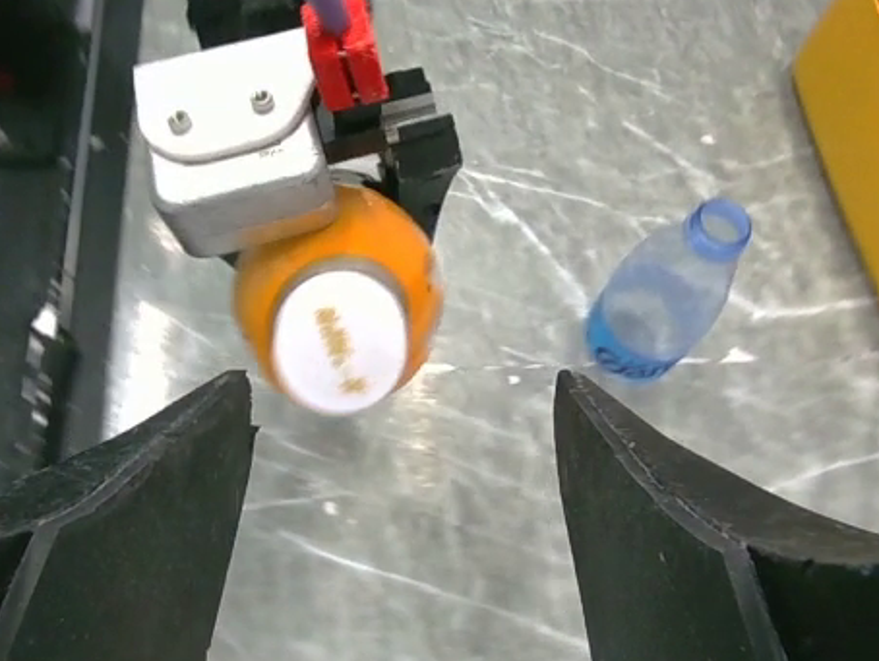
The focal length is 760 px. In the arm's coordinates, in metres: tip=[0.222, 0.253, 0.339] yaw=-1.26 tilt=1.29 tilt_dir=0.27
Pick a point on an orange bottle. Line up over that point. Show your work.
Orange bottle: at (337, 305)
Where the gripper would land: (349, 547)
Gap right in the image ≈ -0.013 m
Gap up in the image ≈ 0.022 m
Image right, in the arm's axes = (cos(yaw), sin(yaw)) = (cos(-1.26), sin(-1.26)) = (0.306, -0.952)
Image up, in the arm's axes = (-sin(yaw), cos(yaw)) = (0.952, 0.306)
Move = gap right · image right + gap up · image up = -0.013 · (0.306, -0.952) + 0.022 · (0.952, 0.306) = (0.017, 0.019) m
Target = tip + move = (0.222, 0.253) + (0.017, 0.019) = (0.239, 0.272) m
Length of the move = √(0.017² + 0.019²) = 0.025 m
Lined up before the move (within 0.02 m)? 0.025 ≥ 0.02, so no
